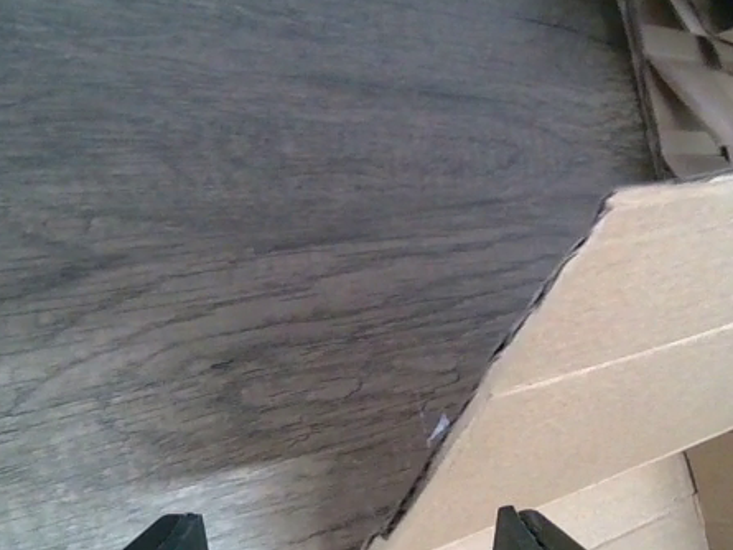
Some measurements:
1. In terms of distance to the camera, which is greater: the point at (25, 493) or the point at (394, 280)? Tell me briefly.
Looks like the point at (394, 280).
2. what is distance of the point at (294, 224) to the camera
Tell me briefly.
Roughly 24.2 cm from the viewpoint.
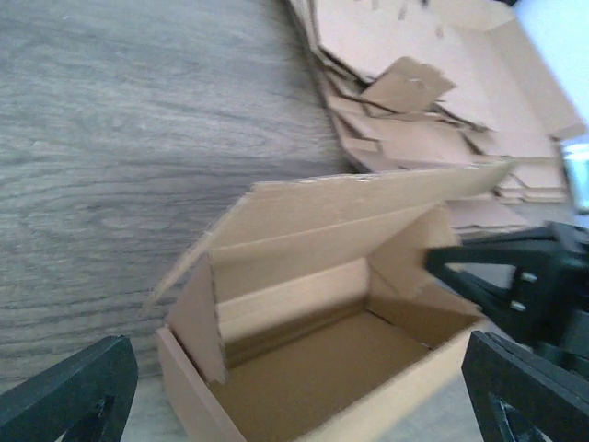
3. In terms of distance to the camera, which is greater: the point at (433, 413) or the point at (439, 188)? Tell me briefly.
Looks like the point at (433, 413).
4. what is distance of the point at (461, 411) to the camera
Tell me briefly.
Roughly 31.7 cm from the viewpoint.
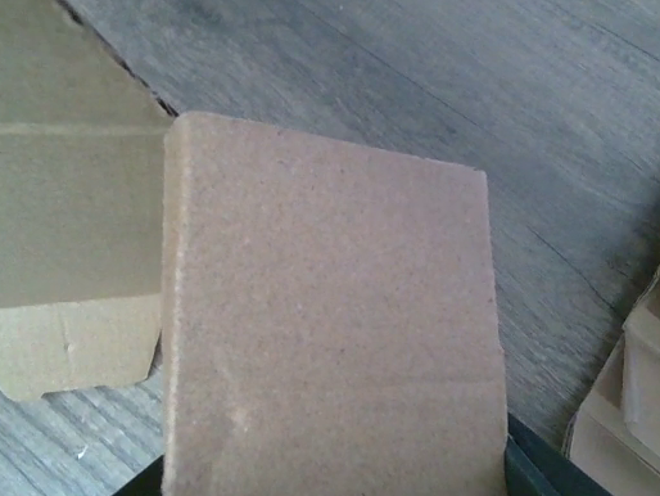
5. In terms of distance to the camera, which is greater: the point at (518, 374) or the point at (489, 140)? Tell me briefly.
Looks like the point at (489, 140).
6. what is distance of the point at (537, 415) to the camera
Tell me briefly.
Roughly 25.4 cm from the viewpoint.
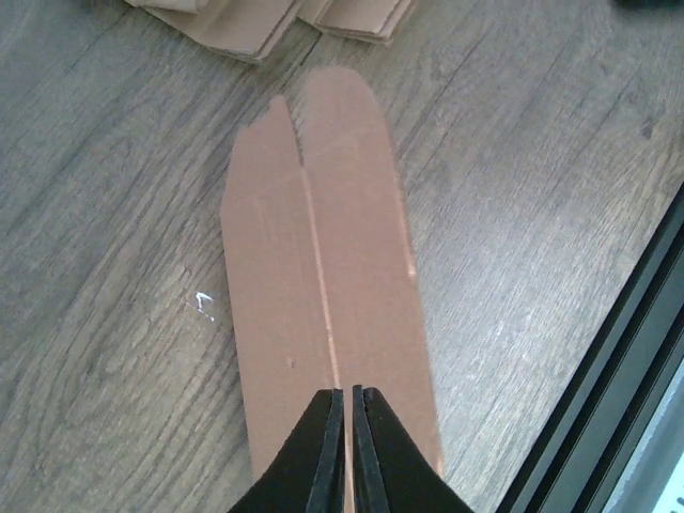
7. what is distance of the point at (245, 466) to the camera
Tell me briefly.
Roughly 29.4 cm from the viewpoint.
